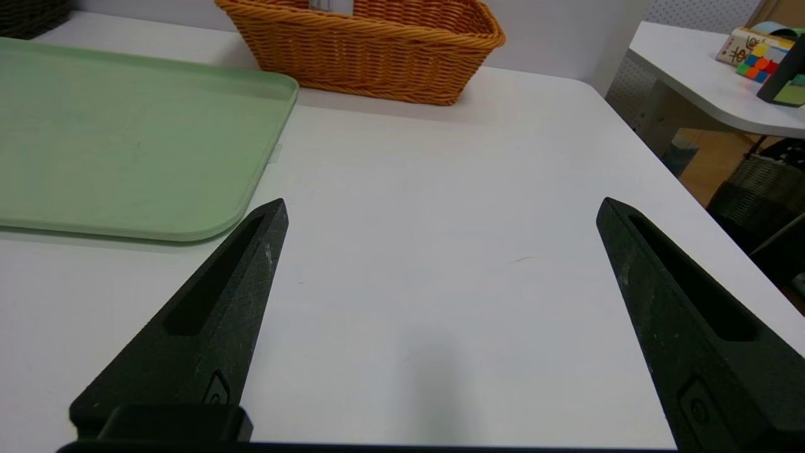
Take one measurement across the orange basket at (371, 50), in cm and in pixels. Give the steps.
True size ≈ 25.1 cm
Opposite edges: (251, 53), (490, 53)
Apparent size = 490 - 251 = 239 px
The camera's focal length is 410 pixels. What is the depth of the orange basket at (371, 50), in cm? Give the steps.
Depth = focal length * true size / apparent size = 410 * 25.1 / 239 = 43.1 cm
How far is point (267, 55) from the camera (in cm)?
42.8
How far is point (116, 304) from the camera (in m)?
0.222
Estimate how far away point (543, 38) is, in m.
0.580
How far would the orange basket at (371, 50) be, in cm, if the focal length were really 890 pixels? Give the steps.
Depth = focal length * true size / apparent size = 890 * 25.1 / 239 = 93.5 cm
